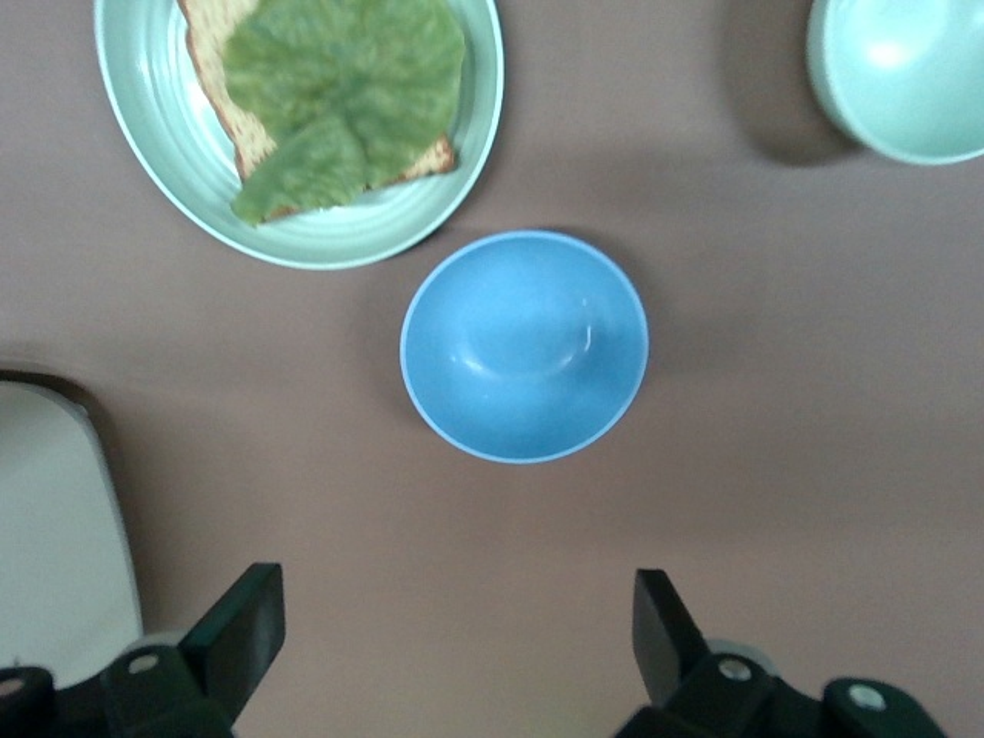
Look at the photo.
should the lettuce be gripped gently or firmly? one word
Gently
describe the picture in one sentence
A gripper's two black fingers are over a brownish table with a blue bowl, a mint green bowl, a mint green plate holding bread topped with a lettuce leaf, and part of a pale, round-cornered object on the left.
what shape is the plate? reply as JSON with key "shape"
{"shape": "round"}
What is the lateral distance, with direction, from the gripper tips to the blue bowl @ 525,346 (inches)? No need to be exact. Reply in plain English.
The lateral move that lines the hand up with the blue bowl @ 525,346 is 1 in to the right.
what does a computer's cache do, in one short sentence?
It keeps frequently used data close at hand so it can be accessed faster.
How far must you still advance to be level with the blue bowl @ 525,346 (inches)? No need to be exact. Reply in plain English.
The gripper's remaining advance to be level with the blue bowl @ 525,346 is 8 in.
